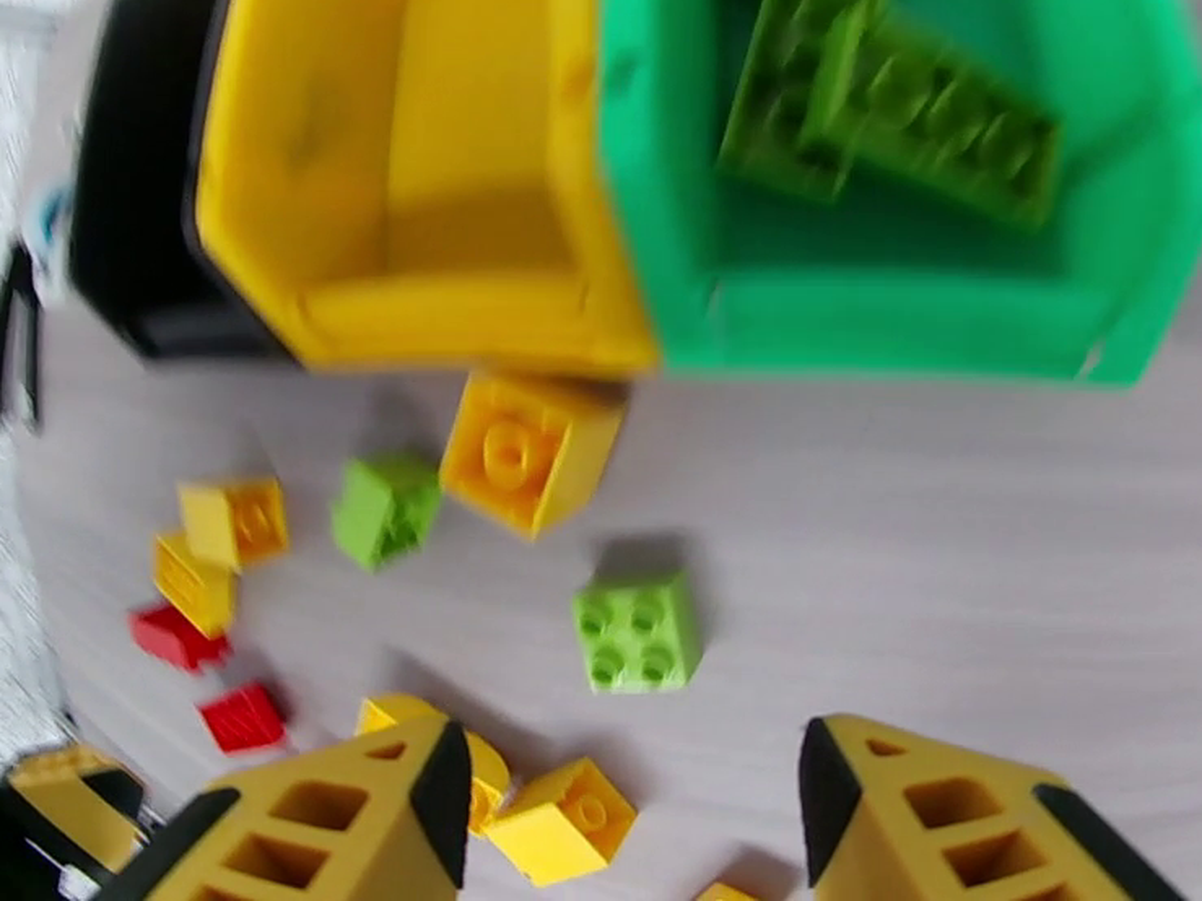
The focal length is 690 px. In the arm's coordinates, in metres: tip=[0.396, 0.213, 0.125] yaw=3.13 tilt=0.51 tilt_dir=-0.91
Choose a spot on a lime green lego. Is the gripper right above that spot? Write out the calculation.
Lime green lego: pixel (640, 635)
Spot straight below the gripper: (784, 548)
Gap right in the picture ~ -0.037 m
Gap up in the picture ~ -0.021 m
Picture right, in the arm's axes = (cos(yaw), sin(yaw)) = (cos(3.13), sin(3.13)) = (-1.000, 0.012)
Picture up, in the arm's axes = (-sin(yaw), cos(yaw)) = (-0.012, -1.000)
Move = gap right * picture right + gap up * picture up = -0.037 * (-1.000, 0.012) + (-0.021) * (-0.012, -1.000) = (0.037, 0.021) m
Goal = tip + move = (0.396, 0.213) + (0.037, 0.021) = (0.433, 0.234) m
Length of the move = sqrt(0.037**2 + 0.021**2) = 0.043 m
Lined up (within 0.02 m)? 0.043 >= 0.02, so no
